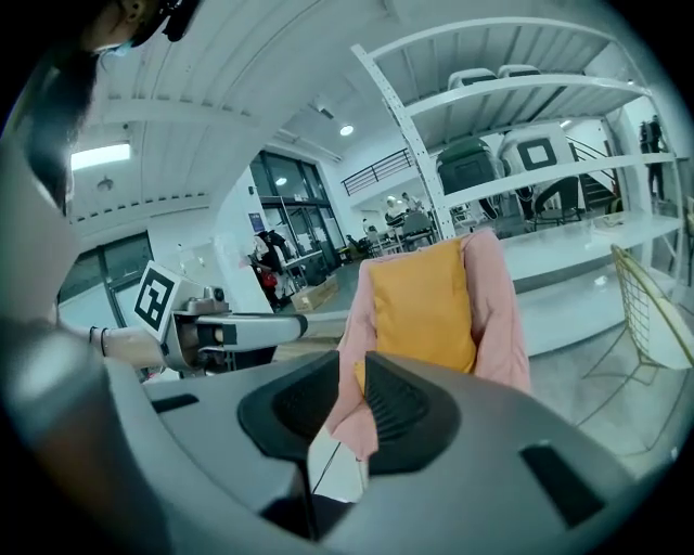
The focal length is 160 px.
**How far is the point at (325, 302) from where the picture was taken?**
About 7.9 ft

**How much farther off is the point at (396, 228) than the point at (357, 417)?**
About 7.7 ft

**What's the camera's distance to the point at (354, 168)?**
About 19.1 ft

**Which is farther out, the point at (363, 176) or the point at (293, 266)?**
The point at (363, 176)

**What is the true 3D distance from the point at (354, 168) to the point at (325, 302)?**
About 18.9 ft

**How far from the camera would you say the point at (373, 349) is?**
About 2.1 ft

